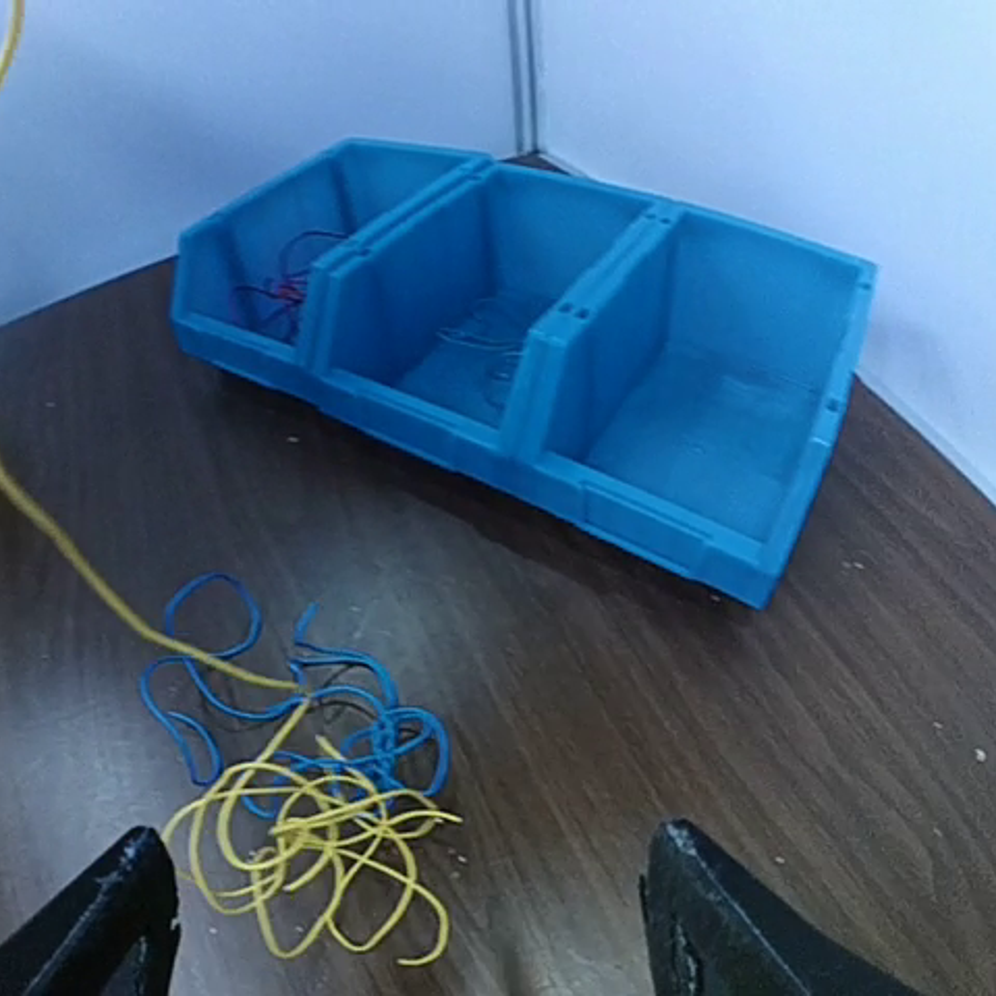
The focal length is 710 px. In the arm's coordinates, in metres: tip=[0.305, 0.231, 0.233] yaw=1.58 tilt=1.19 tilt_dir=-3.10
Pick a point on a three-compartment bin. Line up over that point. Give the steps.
Three-compartment bin: at (627, 357)
Spot straight below the gripper: (457, 981)
Offset right in the picture ≈ 0.133 m
Offset up in the picture ≈ 0.345 m
Picture right, in the arm's axes = (cos(yaw), sin(yaw)) = (cos(1.58), sin(1.58)) = (-0.009, 1.000)
Picture up, in the arm's axes = (-sin(yaw), cos(yaw)) = (-1.000, -0.009)
Move = offset right · picture right + offset up · picture up = 0.133 · (-0.009, 1.000) + 0.345 · (-1.000, -0.009) = (-0.346, 0.130) m
Goal = tip + move = (0.305, 0.231) + (-0.346, 0.130) = (-0.041, 0.361) m
Length of the move = √((-0.346)² + 0.130²) = 0.370 m
Lined up to begin with (within 0.02 m)? 0.370 ≥ 0.02, so no
